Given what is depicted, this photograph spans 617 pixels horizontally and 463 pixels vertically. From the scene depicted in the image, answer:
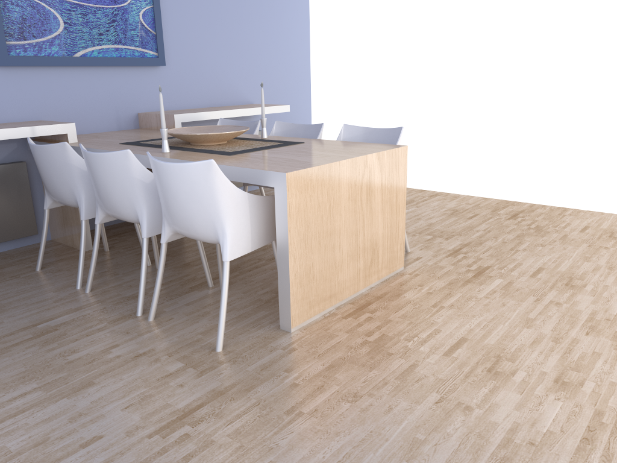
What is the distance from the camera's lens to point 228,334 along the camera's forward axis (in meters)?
2.37

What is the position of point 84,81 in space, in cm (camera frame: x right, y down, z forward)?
(-161, -108, 385)

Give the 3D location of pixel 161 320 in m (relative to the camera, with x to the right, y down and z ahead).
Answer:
(-0.70, 0.42, 2.53)

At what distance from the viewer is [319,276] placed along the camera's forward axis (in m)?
2.47

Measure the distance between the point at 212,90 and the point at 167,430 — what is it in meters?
3.60

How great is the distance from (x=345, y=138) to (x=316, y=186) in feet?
3.88

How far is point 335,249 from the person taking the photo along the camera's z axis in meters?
2.54

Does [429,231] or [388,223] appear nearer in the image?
[388,223]

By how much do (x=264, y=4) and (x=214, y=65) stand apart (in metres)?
0.87

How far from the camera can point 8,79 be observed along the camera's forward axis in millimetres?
3459

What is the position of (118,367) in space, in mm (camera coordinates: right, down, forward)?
(-756, 540, 2124)

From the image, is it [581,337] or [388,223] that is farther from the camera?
[388,223]

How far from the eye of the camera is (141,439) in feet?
5.56

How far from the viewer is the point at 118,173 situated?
2493mm

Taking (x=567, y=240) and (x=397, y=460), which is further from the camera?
(x=567, y=240)

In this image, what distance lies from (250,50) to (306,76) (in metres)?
0.86

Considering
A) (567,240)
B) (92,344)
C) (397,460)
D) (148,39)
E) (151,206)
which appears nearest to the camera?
(397,460)

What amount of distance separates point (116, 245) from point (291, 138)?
4.70 ft

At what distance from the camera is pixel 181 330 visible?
2427 millimetres

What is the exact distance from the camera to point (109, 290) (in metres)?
2.89

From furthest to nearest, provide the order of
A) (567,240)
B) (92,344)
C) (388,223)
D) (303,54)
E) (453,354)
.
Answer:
(303,54) > (567,240) > (388,223) > (92,344) > (453,354)

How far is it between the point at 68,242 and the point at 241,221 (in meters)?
2.00

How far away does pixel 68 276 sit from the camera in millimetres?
3121
